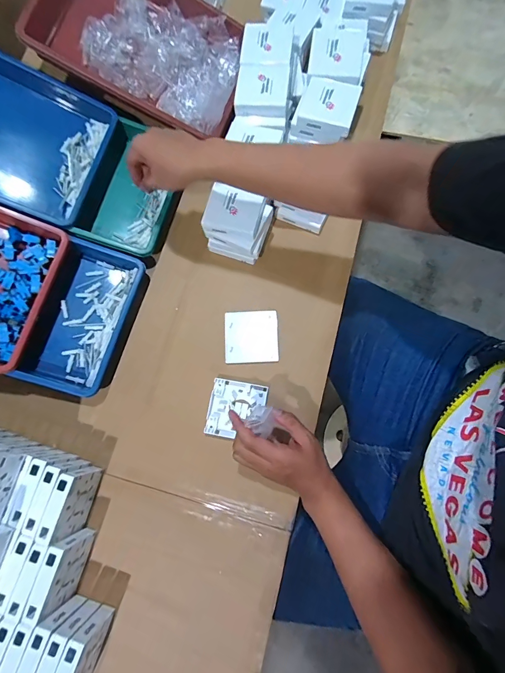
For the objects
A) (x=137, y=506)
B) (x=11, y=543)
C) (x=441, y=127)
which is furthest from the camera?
(x=441, y=127)

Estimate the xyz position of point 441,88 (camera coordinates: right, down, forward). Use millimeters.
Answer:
(809, -1060, 1451)

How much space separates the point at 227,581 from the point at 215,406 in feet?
0.804

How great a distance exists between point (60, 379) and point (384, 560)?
1.699 feet

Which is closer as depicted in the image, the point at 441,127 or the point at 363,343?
the point at 363,343

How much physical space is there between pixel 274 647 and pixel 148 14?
65.09 inches

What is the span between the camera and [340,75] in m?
0.556

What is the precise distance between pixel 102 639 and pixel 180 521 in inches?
6.79

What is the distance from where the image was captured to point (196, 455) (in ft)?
1.802

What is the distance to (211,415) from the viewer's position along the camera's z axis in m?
0.529

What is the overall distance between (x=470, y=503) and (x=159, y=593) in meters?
0.438

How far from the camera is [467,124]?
1.419 meters

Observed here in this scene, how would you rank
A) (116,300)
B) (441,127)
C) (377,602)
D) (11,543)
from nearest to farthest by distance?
(377,602)
(11,543)
(116,300)
(441,127)

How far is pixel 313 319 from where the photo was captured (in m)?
0.571

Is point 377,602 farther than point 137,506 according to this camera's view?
No

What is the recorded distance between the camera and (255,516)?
50.2 centimetres

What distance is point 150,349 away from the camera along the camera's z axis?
1.985ft

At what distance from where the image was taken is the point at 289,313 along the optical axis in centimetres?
57.2

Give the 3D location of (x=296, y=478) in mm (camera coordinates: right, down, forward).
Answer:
(57, 184, 439)

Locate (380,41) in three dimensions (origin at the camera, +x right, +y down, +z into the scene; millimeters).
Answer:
(254, -586, 675)

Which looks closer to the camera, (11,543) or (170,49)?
(11,543)

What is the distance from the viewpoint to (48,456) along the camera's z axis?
481 mm

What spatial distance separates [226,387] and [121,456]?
0.645ft
